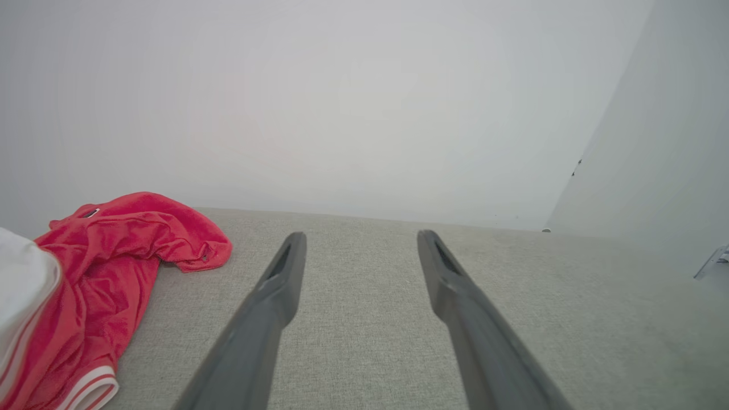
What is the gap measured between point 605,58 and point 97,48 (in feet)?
3.286

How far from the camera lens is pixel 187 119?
1.631 ft

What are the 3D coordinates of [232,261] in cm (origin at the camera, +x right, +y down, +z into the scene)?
(-15.0, 7.5, 32.3)

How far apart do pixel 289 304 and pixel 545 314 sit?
1.086 ft

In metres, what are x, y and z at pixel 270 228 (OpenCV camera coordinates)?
(-0.130, 0.044, 0.399)

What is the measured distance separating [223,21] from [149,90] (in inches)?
6.93

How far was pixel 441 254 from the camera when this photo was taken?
0.289 feet

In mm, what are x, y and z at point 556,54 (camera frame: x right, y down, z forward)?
(416, -307, 578)

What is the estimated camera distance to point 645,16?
577mm

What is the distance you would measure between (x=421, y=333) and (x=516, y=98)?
0.562 metres

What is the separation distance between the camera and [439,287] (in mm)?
79

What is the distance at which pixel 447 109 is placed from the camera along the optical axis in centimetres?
58.0

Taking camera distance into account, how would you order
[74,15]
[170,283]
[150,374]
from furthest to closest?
[74,15] → [170,283] → [150,374]

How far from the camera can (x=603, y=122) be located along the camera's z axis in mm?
667

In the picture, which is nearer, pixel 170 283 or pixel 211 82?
pixel 170 283

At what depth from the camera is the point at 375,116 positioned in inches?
21.85

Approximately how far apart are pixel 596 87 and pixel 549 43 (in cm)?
19.1

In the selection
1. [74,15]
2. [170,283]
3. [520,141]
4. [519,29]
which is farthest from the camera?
[520,141]

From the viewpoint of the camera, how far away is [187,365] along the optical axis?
0.213m

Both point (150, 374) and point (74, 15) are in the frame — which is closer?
point (150, 374)

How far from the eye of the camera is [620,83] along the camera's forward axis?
2.106 ft

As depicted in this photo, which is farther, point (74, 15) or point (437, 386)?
point (74, 15)

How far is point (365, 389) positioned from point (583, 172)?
0.781 m
